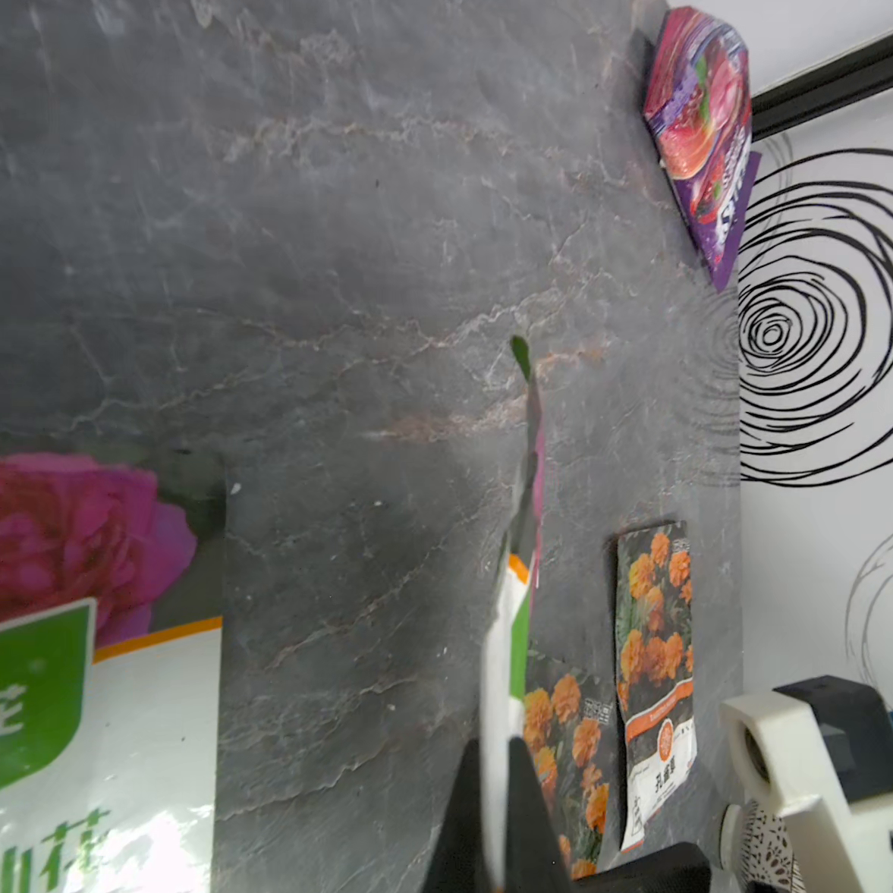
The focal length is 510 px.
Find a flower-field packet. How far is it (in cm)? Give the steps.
Pixel: (656, 586)
Endpoints: (651, 529), (659, 809)
Span in the image = sqrt((659 - 651)**2 + (809 - 529)**2) = 280 px
Actual span ~ 17.3 cm
Depth = focal length * actual span / span in the image = 510 * 17.3 / 280 = 31.5 cm
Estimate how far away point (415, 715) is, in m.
0.182
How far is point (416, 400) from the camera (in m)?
0.186
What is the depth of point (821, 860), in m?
0.170
